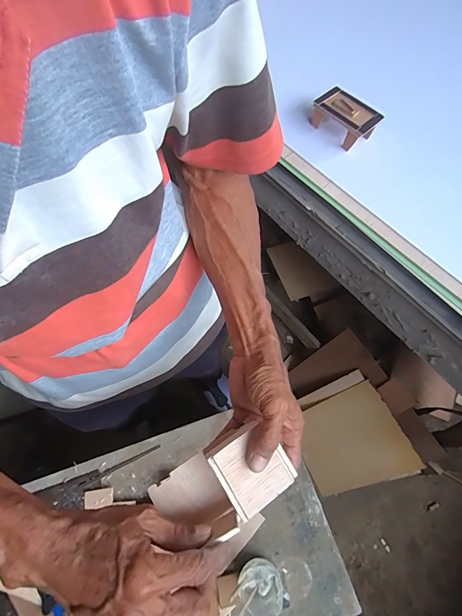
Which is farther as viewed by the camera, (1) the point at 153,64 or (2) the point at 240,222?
(2) the point at 240,222

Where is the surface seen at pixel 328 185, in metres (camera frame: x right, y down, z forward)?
(0.173, -0.216, 0.602)

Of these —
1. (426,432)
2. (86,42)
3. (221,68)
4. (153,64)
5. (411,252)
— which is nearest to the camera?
(86,42)

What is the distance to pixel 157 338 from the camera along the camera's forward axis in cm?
40.9

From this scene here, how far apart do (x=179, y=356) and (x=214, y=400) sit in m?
0.709

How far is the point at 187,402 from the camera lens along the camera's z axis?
1.135m

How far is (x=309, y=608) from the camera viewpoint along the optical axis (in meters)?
0.516

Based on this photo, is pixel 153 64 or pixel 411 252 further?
pixel 411 252

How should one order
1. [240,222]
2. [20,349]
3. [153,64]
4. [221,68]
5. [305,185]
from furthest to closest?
[305,185]
[240,222]
[20,349]
[221,68]
[153,64]

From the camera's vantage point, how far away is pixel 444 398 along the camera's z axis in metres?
1.140

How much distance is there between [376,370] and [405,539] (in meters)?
0.541

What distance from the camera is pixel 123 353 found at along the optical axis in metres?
0.375

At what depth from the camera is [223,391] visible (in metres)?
1.156

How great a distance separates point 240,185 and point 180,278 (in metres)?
0.121

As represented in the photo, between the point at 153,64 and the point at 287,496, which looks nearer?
the point at 153,64

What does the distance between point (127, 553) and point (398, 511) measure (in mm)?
1101

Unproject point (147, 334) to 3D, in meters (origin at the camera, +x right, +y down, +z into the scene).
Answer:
(-0.095, 0.030, 0.388)

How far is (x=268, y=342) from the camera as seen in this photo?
344 millimetres

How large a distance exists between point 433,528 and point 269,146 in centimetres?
123.5

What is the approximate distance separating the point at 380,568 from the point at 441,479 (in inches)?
12.83

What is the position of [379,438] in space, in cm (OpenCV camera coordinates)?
(40.8, 36.0, 93.9)

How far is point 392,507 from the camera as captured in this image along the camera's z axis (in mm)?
1056

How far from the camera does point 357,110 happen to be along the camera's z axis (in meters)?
0.589
